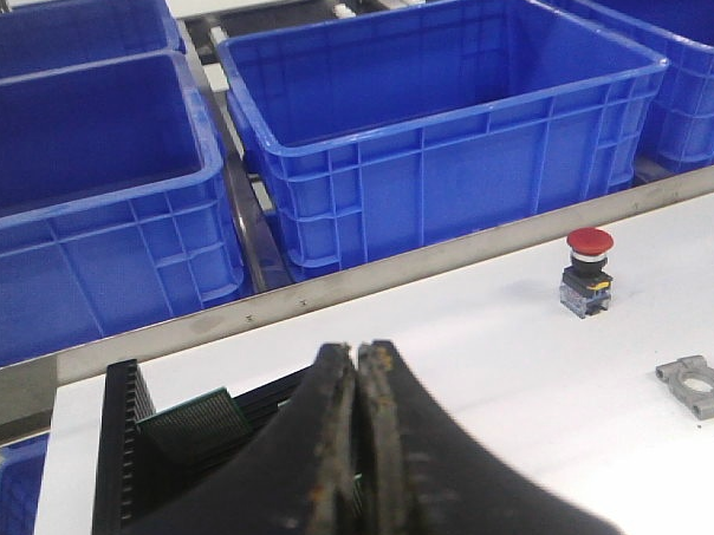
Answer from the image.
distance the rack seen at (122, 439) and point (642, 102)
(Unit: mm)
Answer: 556
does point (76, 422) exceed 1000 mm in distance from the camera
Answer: Nope.
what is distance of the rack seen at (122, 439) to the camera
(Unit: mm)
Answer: 363
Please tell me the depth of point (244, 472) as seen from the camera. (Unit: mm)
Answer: 66
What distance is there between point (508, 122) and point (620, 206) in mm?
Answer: 202
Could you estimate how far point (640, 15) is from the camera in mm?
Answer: 877
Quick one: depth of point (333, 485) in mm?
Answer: 64
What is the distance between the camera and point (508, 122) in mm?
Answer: 549
